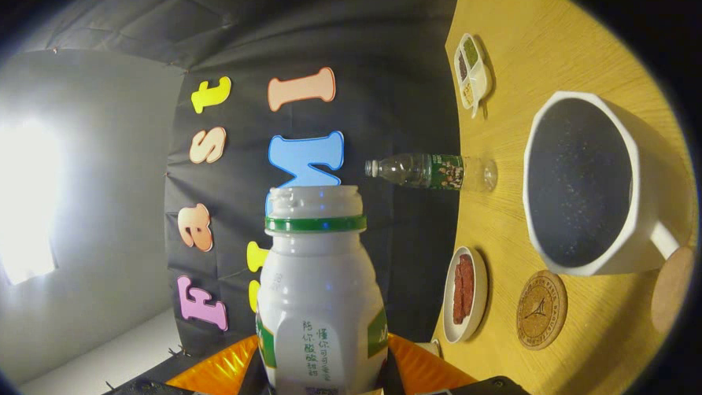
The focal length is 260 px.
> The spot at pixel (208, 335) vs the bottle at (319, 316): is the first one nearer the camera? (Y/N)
N
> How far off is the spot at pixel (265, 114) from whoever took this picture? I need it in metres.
0.868 metres
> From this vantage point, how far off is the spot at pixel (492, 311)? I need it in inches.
11.4 inches
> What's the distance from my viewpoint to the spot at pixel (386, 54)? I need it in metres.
0.738 metres
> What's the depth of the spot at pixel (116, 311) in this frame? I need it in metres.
1.087 metres
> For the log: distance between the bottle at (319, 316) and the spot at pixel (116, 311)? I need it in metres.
2.110 metres
